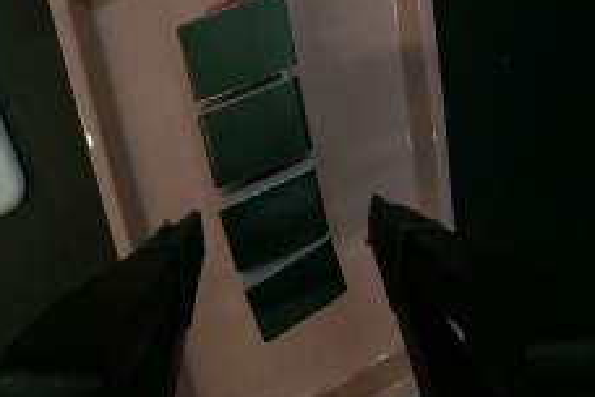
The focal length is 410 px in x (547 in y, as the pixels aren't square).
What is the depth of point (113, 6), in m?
0.171
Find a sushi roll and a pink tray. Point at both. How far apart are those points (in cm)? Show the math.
Sushi roll: pixel (264, 158), depth: about 15.4 cm
Pink tray: pixel (113, 27), depth: about 17.3 cm
Gap across the image: about 7.7 cm
Depth gap = 17.3 - 15.4 = 1.9 cm
Straight-line distance = sqrt(gap across the image^2 + depth gap^2) = sqrt(7.7^2 + 1.9^2) = 7.9 cm
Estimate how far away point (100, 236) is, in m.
0.188
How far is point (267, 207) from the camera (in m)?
0.156
